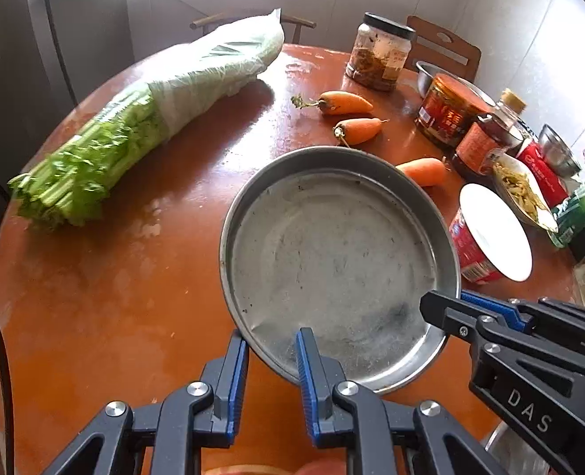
Q: Check which of the counter at [108, 293] and the point at [188, 150] is farther from the camera.
A. the point at [188, 150]
B. the counter at [108, 293]
A: A
Q: Check which of the steel pan at [335, 258] and the point at [275, 314] is farther from the camera.
A. the steel pan at [335, 258]
B. the point at [275, 314]
A: A
Q: Check which of the point at [162, 134] and the point at [382, 271] is farther from the camera.
A. the point at [382, 271]
B. the point at [162, 134]
A: B
Q: Check which of the point at [137, 255] and the point at [258, 398] is farther from the camera.
A. the point at [258, 398]
B. the point at [137, 255]
A: B
Q: How far is the point at [433, 262] from where the picture was taken?
A. 16.2 cm
B. 9.9 cm
A: A
Q: If I drew a straight line from the steel pan at [335, 258] to the counter at [108, 293], how long would it be?
A. 28.1 cm
B. 16.7 cm
A: B
